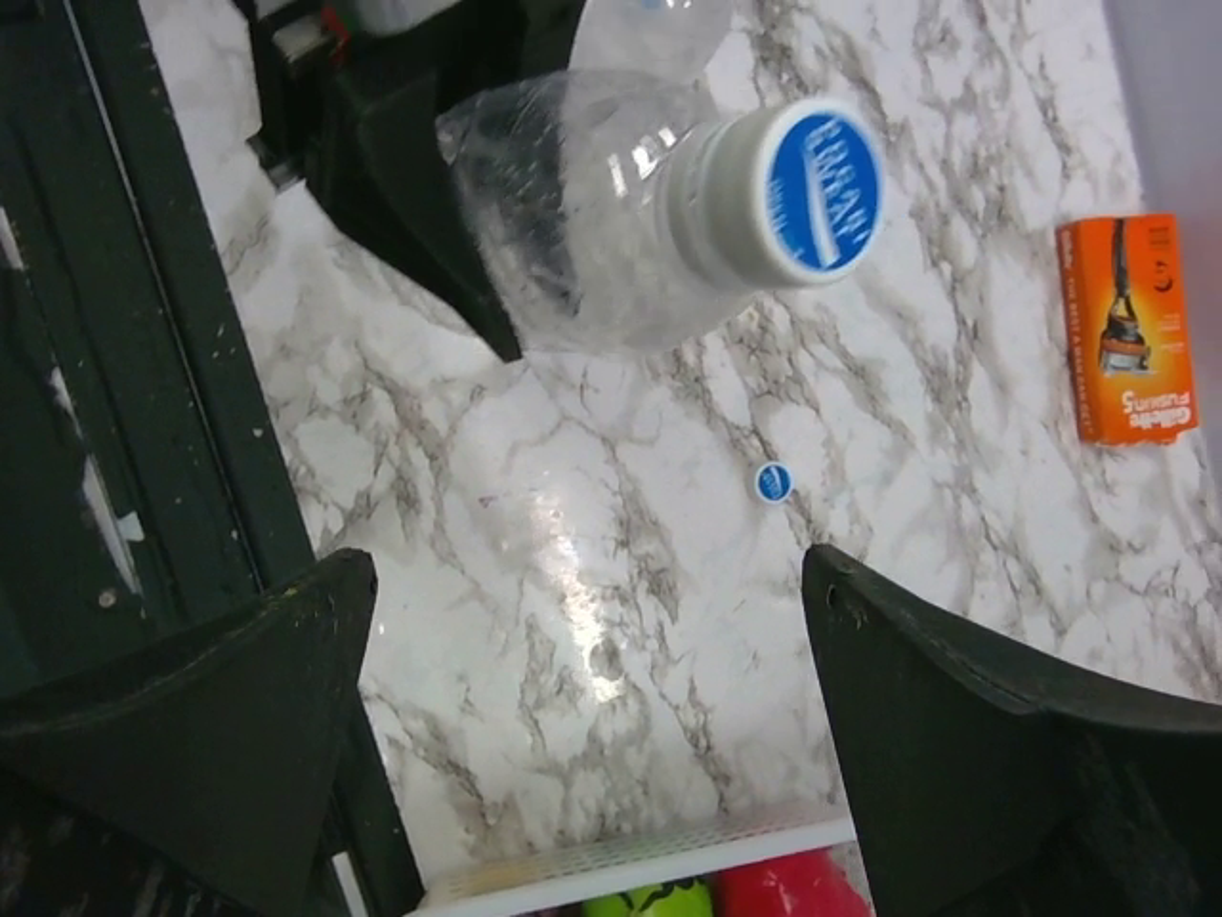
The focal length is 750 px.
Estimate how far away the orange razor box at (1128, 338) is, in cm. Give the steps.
Real size ≈ 17.9 cm
Opposite edges: (1114, 217), (1140, 441)
Apparent size = √((1140 - 1114)² + (441 - 217)²) = 226 px
Depth = focal length × real size / apparent size = 750 × 17.9 / 226 = 59.4 cm
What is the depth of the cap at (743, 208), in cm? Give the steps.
Real size ≈ 3.5 cm
Opposite edges: (669, 226), (881, 175)
Apparent size = √((881 - 669)² + (226 - 175)²) = 218 px
Depth = focal length × real size / apparent size = 750 × 3.5 / 218 = 12.0 cm
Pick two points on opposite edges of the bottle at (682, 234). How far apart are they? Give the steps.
Real size ≈ 5.4 cm
Opposite edges: (636, 73), (709, 328)
Apparent size = √((709 - 636)² + (328 - 73)²) = 265 px
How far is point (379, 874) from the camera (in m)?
0.469
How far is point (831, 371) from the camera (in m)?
0.547
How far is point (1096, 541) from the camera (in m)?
0.610
